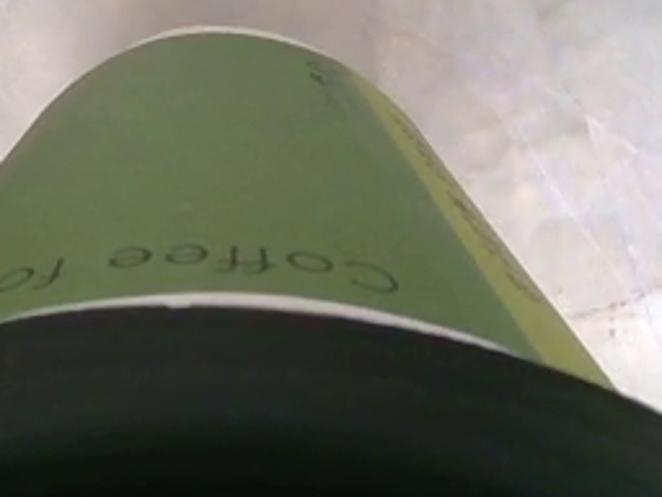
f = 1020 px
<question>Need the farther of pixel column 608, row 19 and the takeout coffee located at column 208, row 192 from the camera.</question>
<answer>Pixel column 608, row 19, I'd say.</answer>
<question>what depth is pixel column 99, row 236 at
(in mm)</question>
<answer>The camera is 76 mm from pixel column 99, row 236.</answer>
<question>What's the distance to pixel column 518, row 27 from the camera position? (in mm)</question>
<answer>Close to 176 mm.</answer>
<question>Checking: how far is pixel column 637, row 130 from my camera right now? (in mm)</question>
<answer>About 187 mm from the camera.</answer>
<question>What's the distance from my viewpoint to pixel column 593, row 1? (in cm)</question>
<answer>Approximately 17.6 cm.</answer>
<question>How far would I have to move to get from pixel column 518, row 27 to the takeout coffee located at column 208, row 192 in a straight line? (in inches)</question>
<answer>They're about 4.3 in apart.</answer>
